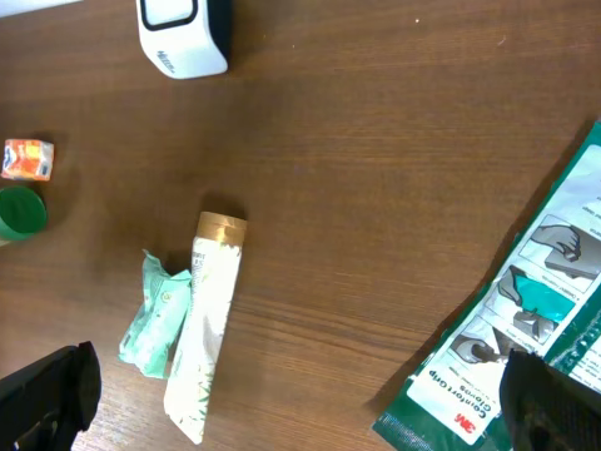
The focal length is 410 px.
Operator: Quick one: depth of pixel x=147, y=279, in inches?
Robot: Approx. 15.9 inches
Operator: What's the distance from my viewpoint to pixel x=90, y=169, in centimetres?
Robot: Approx. 52.1 centimetres
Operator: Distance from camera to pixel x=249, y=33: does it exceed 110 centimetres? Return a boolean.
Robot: False
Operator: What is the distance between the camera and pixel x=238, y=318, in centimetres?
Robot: Approx. 41.0 centimetres
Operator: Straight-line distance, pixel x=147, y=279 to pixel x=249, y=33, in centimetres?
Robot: Approx. 29.9 centimetres
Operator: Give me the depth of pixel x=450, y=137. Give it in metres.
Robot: Approx. 0.368 metres
